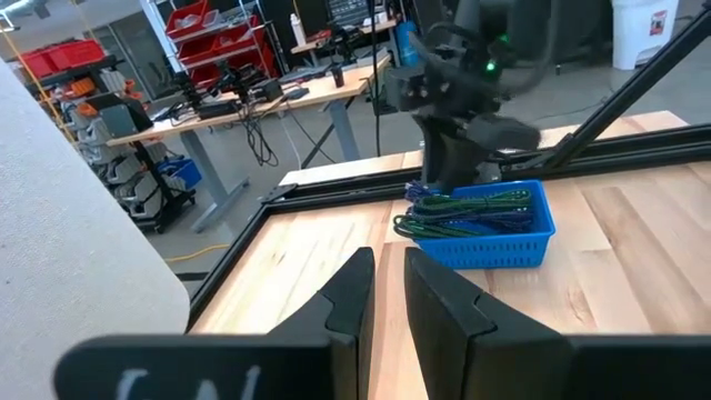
required lateral move for the blue basket seen at (502, 250) - right
depth reading for the blue basket seen at (502, 250) - 40.1 cm
